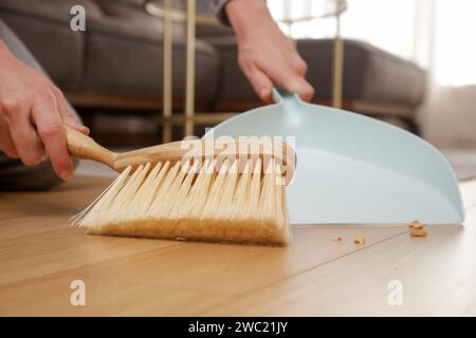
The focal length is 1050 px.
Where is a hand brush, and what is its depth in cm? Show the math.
Position in the image: (193, 190)
Endpoints: (72, 218), (284, 192)
Size in the image = sqrt((284 - 72)^2 + (218 - 192)^2) = 214 px
True size: about 18.7 cm
Distance from the camera = focal length * true size / size in the image = 1050 * 18.7 / 214 = 91.8 cm
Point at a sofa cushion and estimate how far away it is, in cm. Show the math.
Position in the image: (358, 73)
Endpoints: (222, 64), (423, 79)
Size in the image = sqrt((423 - 222)^2 + (79 - 64)^2) = 202 px
True size: about 51.9 cm
Distance from the camera = focal length * true size / size in the image = 1050 * 51.9 / 202 = 269.8 cm
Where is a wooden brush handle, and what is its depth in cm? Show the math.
Position in the image: (88, 148)
Endpoints: (65, 132), (113, 163)
Size in the image = sqrt((113 - 65)^2 + (163 - 132)^2) = 57 px
True size: about 5.4 cm
Distance from the camera = focal length * true size / size in the image = 1050 * 5.4 / 57 = 99.5 cm
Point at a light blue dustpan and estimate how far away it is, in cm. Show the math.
Position in the image: (353, 167)
Endpoints: (231, 118), (463, 211)
Size in the image = sqrt((463 - 231)^2 + (211 - 118)^2) = 250 px
True size: about 25.4 cm
Distance from the camera = focal length * true size / size in the image = 1050 * 25.4 / 250 = 106.7 cm
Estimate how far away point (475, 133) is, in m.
3.565
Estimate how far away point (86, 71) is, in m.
2.219
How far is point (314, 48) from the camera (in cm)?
264.3
